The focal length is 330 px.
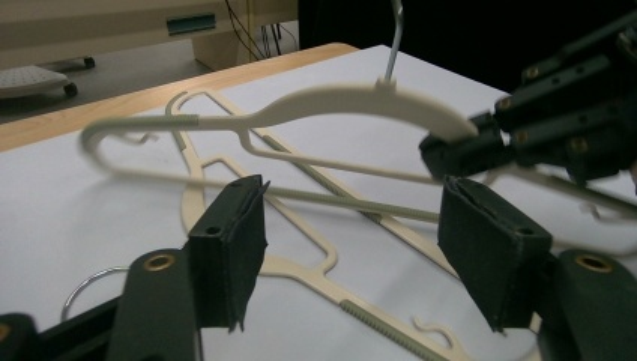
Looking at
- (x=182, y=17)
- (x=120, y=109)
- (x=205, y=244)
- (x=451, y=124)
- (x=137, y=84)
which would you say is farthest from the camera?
(x=137, y=84)

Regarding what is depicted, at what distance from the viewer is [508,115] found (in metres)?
0.17

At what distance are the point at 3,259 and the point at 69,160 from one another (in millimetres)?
104

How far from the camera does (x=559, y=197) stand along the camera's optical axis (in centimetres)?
29.7

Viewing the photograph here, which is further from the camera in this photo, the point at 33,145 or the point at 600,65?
the point at 33,145

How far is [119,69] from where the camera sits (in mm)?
1778

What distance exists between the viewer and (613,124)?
13.6cm

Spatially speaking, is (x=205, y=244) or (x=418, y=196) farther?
(x=418, y=196)

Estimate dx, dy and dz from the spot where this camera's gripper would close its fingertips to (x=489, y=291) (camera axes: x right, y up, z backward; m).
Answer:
(0.033, -0.020, 0.033)

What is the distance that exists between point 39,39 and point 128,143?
1.12m

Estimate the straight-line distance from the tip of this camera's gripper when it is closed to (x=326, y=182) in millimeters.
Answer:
169

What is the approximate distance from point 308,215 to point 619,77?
7.76 inches

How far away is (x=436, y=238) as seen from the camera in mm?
249

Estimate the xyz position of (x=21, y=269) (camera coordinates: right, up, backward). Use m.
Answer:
(-0.186, -0.056, -0.202)

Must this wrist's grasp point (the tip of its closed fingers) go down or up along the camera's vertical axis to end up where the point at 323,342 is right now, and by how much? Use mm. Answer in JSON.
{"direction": "down", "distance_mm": 84}

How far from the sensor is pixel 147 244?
0.734 ft

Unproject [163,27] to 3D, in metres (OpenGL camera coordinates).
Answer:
(-0.621, 0.607, -1.288)

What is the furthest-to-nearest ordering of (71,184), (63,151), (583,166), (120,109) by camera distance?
(120,109)
(63,151)
(71,184)
(583,166)

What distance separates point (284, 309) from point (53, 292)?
138 mm

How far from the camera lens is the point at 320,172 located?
11.63 inches

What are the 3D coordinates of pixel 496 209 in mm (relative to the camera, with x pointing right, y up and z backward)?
(45, -7, -82)

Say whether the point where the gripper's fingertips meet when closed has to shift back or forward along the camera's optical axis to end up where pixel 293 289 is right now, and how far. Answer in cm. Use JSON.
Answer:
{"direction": "forward", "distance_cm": 9.4}

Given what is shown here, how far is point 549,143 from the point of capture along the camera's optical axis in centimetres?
15.0

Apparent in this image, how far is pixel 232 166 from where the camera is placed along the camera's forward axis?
29.2 cm

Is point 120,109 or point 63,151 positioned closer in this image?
point 63,151

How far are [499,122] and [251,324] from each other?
179mm

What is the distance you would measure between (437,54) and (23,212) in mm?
1074
